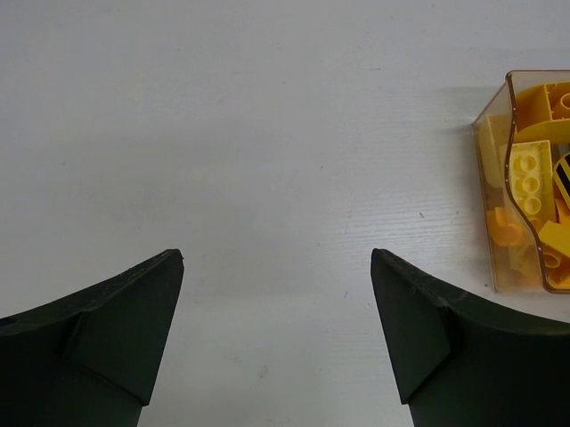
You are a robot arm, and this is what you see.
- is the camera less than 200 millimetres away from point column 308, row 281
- no
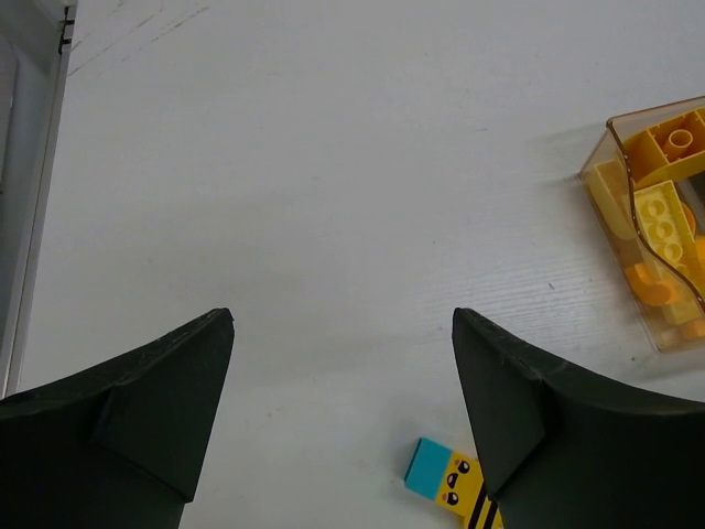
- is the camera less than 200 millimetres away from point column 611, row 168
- no
